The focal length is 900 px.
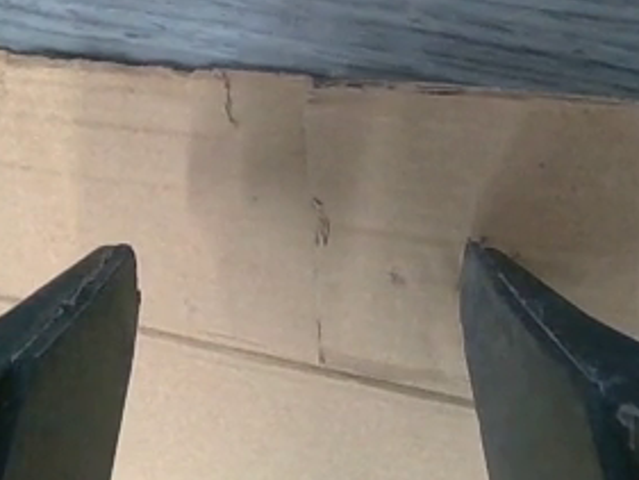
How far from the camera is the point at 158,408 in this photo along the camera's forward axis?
7.90 inches

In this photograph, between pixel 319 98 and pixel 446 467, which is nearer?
pixel 319 98

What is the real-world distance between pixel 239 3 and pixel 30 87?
0.05 meters

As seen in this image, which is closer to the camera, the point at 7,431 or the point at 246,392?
the point at 7,431

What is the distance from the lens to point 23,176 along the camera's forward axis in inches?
7.48

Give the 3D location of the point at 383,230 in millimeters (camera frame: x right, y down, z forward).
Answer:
(11, -2, 161)

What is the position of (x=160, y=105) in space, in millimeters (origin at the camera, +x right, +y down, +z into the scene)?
(-30, -26, 169)

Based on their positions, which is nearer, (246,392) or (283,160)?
(283,160)

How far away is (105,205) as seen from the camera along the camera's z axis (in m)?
0.18

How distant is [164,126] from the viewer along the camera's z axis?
17.0cm

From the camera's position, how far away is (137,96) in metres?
0.17

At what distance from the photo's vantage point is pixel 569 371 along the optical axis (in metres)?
0.09

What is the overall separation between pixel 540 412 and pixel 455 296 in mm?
60

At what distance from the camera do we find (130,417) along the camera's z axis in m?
0.20

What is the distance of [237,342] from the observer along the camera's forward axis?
0.604 feet

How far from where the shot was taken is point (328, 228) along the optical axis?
0.17m

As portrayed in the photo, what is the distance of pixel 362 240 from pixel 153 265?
0.05m

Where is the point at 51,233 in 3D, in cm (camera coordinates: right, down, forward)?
(-5.8, -0.2, 19.3)

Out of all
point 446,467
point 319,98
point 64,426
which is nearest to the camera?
point 64,426

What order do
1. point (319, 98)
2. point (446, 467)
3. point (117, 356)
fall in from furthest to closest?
1. point (446, 467)
2. point (319, 98)
3. point (117, 356)

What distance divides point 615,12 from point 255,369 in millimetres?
99

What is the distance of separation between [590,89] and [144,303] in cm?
10.2

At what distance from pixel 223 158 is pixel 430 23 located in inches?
1.90
